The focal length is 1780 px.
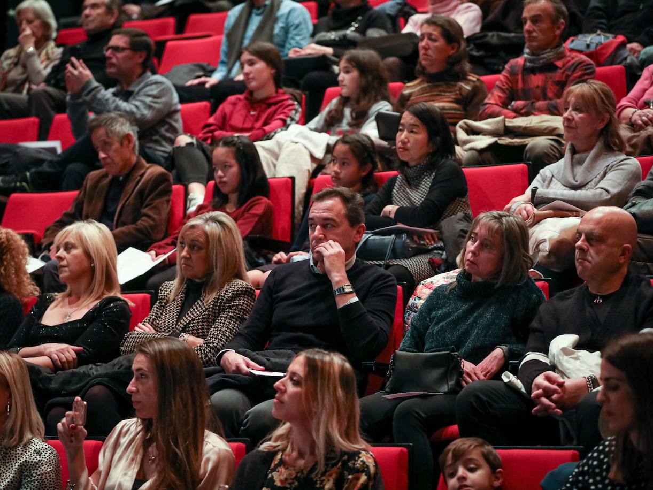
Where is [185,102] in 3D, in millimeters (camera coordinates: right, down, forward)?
(-953, -962, 12047)

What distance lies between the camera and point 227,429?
5.52 metres

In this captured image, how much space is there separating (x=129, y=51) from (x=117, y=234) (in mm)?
2338

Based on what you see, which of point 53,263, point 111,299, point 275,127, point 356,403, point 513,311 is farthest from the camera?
point 275,127

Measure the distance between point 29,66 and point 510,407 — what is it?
8.40m

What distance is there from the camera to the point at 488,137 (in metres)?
8.55

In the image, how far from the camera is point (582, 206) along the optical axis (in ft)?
22.4

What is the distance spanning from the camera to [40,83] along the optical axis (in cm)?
1285

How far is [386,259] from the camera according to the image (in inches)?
282

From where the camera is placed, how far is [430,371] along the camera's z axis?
5.34 meters

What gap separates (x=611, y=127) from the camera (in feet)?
23.1

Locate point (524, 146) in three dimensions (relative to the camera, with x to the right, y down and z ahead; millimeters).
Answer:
(942, -469, 8477)

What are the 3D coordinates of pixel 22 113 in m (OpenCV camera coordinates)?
(-2.15, -0.93, 12.62)

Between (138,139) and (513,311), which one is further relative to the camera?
(138,139)

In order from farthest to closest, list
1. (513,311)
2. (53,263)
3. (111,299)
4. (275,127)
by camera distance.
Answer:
(275,127) → (53,263) → (111,299) → (513,311)

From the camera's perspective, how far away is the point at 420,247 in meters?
7.15

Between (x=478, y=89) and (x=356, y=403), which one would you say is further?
(x=478, y=89)

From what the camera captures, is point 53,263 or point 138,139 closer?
point 53,263

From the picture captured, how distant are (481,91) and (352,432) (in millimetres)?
4994

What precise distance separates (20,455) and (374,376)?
1.26 metres

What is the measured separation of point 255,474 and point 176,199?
475 centimetres

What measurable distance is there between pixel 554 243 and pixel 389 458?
1850 millimetres

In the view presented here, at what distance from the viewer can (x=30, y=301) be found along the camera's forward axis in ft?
25.6
